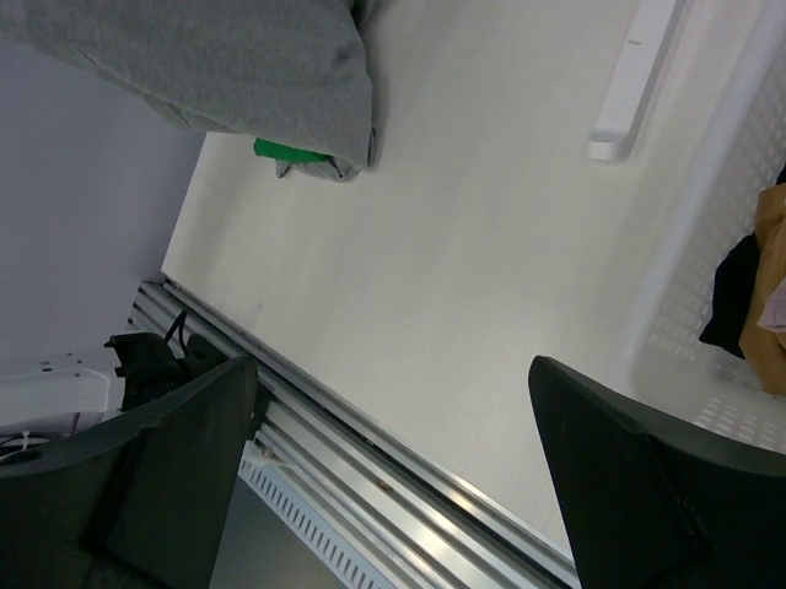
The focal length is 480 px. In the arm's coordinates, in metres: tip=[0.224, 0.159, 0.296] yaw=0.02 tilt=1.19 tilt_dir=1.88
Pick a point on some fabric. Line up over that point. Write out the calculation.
Fabric: at (735, 275)
Going straight down, the gripper lands at: (608, 389)
Error right in the picture ≈ 0.092 m
Error up in the picture ≈ 0.066 m
Picture right, in the arm's axes = (cos(yaw), sin(yaw)) = (cos(0.02), sin(0.02)) = (1.000, 0.020)
Picture up, in the arm's axes = (-sin(yaw), cos(yaw)) = (-0.020, 1.000)
Move = error right × picture right + error up × picture up = 0.092 × (1.000, 0.020) + 0.066 × (-0.020, 1.000) = (0.091, 0.068) m
Goal = tip + move = (0.224, 0.159) + (0.091, 0.068) = (0.315, 0.227) m
Distance to move = √(0.091² + 0.068²) = 0.114 m
Lined up already (within 0.02 m)? 0.114 ≥ 0.02, so no
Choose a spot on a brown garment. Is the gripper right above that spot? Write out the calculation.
Brown garment: at (763, 346)
Going straight down, the gripper lands at: (608, 389)
Error right in the picture ≈ 0.100 m
Error up in the picture ≈ 0.021 m
Picture right, in the arm's axes = (cos(yaw), sin(yaw)) = (cos(0.02), sin(0.02)) = (1.000, 0.020)
Picture up, in the arm's axes = (-sin(yaw), cos(yaw)) = (-0.020, 1.000)
Move = error right × picture right + error up × picture up = 0.100 × (1.000, 0.020) + 0.021 × (-0.020, 1.000) = (0.100, 0.023) m
Goal = tip + move = (0.224, 0.159) + (0.100, 0.023) = (0.324, 0.182) m
Distance to move = √(0.100² + 0.023²) = 0.103 m
Lined up (within 0.02 m)? 0.103 ≥ 0.02, so no
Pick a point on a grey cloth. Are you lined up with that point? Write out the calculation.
Grey cloth: at (272, 70)
Going straight down, the gripper lands at: (608, 389)
Error right in the picture ≈ -0.248 m
Error up in the picture ≈ 0.311 m
Picture right, in the arm's axes = (cos(yaw), sin(yaw)) = (cos(0.02), sin(0.02)) = (1.000, 0.020)
Picture up, in the arm's axes = (-sin(yaw), cos(yaw)) = (-0.020, 1.000)
Move = error right × picture right + error up × picture up = -0.248 × (1.000, 0.020) + 0.311 × (-0.020, 1.000) = (-0.254, 0.306) m
Goal = tip + move = (0.224, 0.159) + (-0.254, 0.306) = (-0.030, 0.465) m
Distance to move = √((-0.254)² + 0.306²) = 0.398 m
Lined up (within 0.02 m)? 0.398 ≥ 0.02, so no
